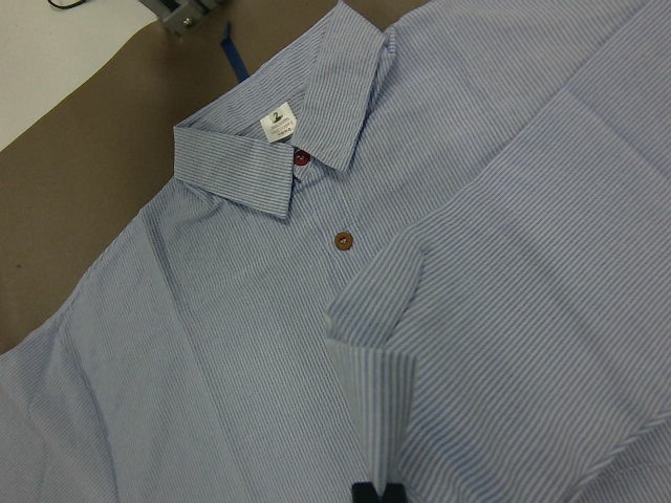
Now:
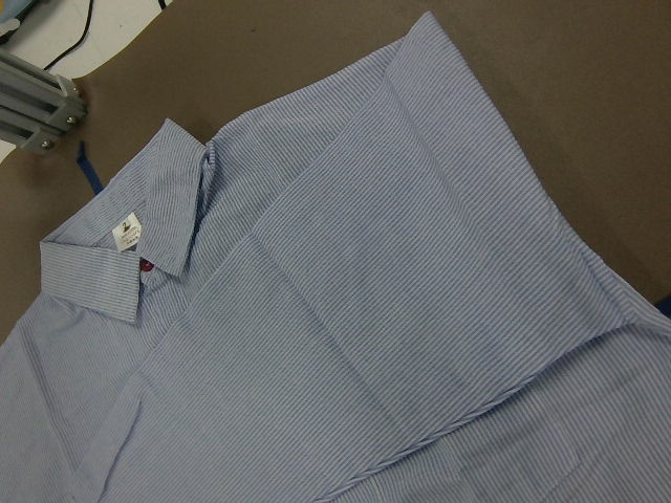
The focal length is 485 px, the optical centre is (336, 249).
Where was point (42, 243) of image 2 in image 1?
[176, 128]
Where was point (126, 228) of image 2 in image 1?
[277, 119]
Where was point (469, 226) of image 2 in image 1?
out of view
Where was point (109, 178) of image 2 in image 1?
[259, 64]
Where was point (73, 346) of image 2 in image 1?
[207, 238]
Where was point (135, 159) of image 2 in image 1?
[295, 44]
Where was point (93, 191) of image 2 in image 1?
[237, 77]
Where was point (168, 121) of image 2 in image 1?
[340, 3]
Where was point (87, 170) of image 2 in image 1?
[231, 55]
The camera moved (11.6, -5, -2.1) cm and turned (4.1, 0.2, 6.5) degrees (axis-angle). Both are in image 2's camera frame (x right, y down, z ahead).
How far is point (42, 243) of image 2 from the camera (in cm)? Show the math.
Same point in image 1: (176, 128)
Lens distortion: small
Without the rotation = (176, 128) rotated by (-4.1, -0.2, -6.5) degrees = (166, 183)
Disparity in x = 166 - 42 = 124 px
Pixels from centre = 166 - 336 = -170 px
Depth = (focal length * move right - pixels from centre * move ahead) / disparity = (485 * 11.6 - (-170) * (-2.1)) / 124 = (5626 - 357) / 124 = 5269 / 124 = 42.5 cm
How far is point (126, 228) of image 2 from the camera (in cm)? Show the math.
Same point in image 1: (277, 119)
Lens distortion: small
Without the rotation = (277, 119) rotated by (-4.1, -0.2, -6.5) degrees = (264, 163)
Disparity in x = 264 - 126 = 138 px
Pixels from centre = 264 - 336 = -72 px
Depth = (focal length * move right - pixels from centre * move ahead) / disparity = (485 * 11.6 - (-72) * (-2.1)) / 138 = (5626 - 151.2) / 138 = 5474.8 / 138 = 39.7 cm
